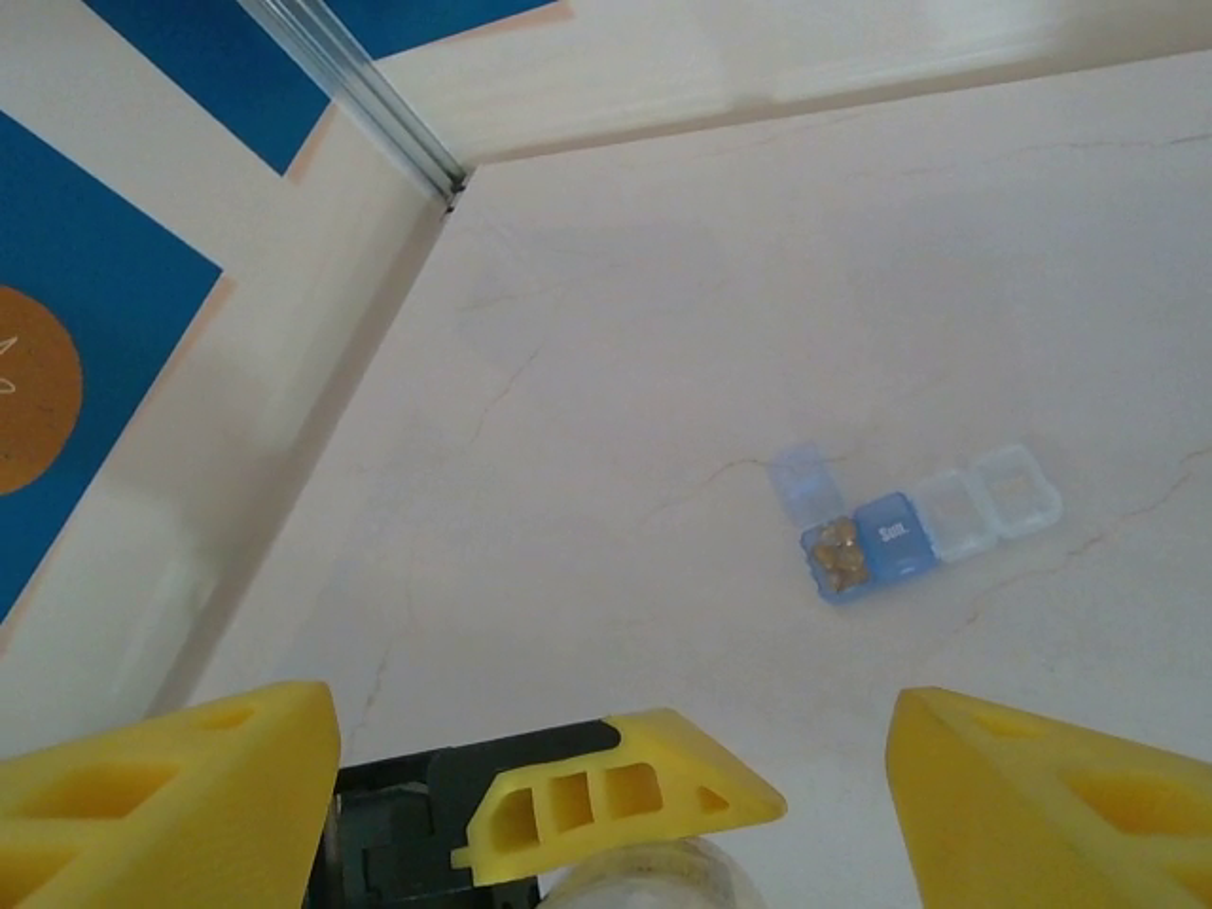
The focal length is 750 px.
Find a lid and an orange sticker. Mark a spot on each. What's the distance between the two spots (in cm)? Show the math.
Lid: at (805, 487), depth ~ 41.7 cm
Orange sticker: at (40, 360), depth ~ 56.1 cm
Difference in the image plane ~ 54.9 cm
Depth difference = 56.1 - 41.7 = 14.4 cm
Straight-line distance = sqrt(difference in the image plane**2 + depth difference**2) = sqrt(54.9**2 + 14.4**2) = 56.8 cm
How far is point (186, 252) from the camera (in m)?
0.636
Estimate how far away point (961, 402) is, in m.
0.394
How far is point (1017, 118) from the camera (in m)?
0.457
